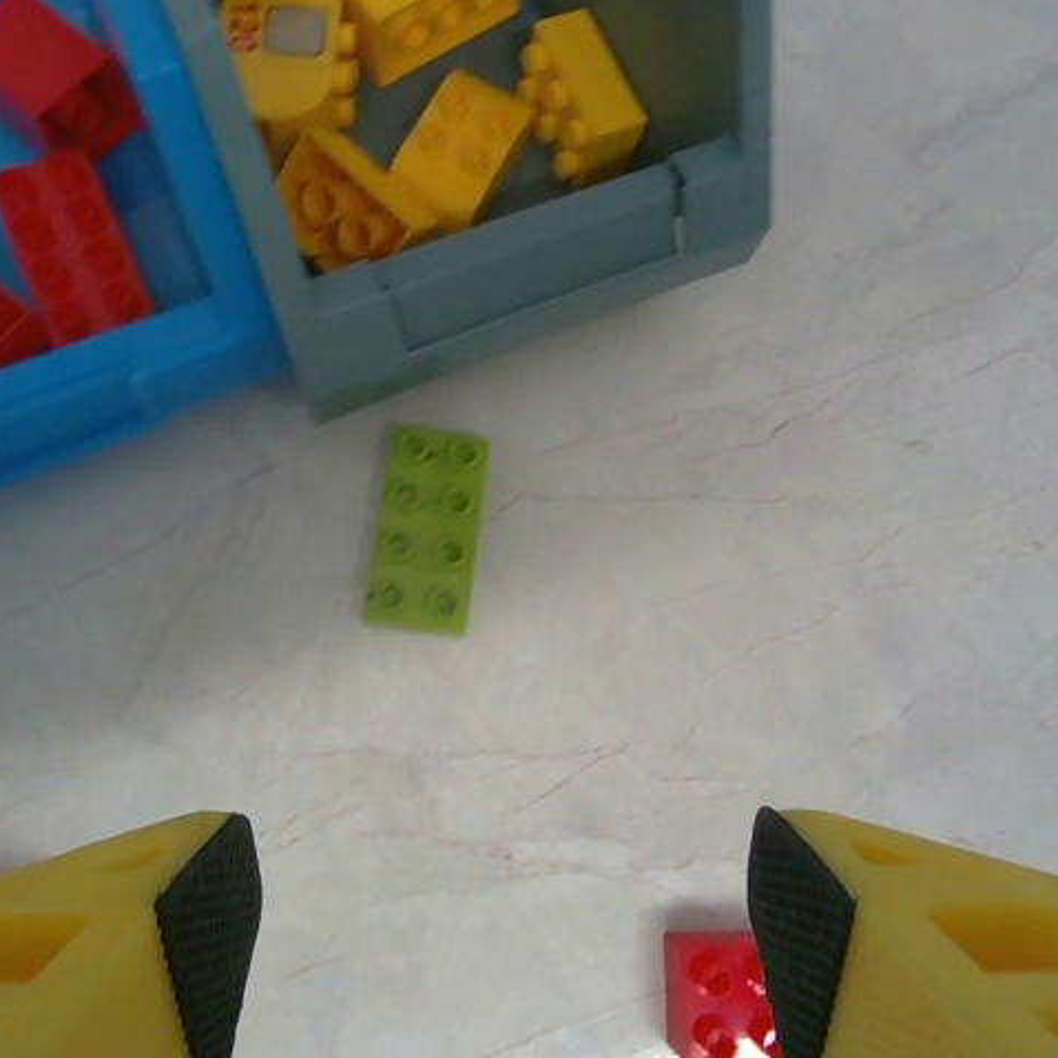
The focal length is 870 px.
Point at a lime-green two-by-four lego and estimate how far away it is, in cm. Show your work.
Pixel: (426, 530)
Endpoints: (414, 629), (440, 429)
Apparent size = √((440 − 414)² + (629 − 429)²) = 202 px
Physical size ≈ 6.4 cm
Distance from the camera = focal length × physical size / apparent size = 870 × 6.4 / 202 = 27.6 cm
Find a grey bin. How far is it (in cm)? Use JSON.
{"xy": [532, 262], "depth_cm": 24.6}
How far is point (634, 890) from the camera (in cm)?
26.1
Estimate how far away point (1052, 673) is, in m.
0.292
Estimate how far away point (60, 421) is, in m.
0.231
